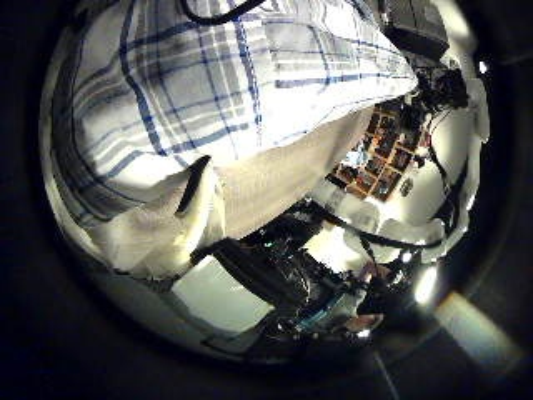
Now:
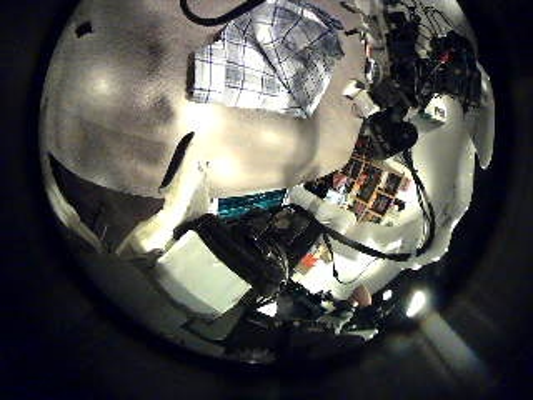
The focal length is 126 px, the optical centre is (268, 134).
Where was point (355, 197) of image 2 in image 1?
[374, 152]
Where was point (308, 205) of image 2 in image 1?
[327, 203]
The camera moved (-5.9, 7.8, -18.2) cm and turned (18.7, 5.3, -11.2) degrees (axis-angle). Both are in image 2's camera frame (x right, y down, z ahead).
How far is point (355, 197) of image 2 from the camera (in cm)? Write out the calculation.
Match in image 1: (374, 152)
Lens distortion: too large to triangulate
Depth ≈ 180.5 cm
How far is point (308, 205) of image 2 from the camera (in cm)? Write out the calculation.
Match in image 1: (327, 203)
Lens distortion: too large to triangulate
Depth ≈ 47.0 cm
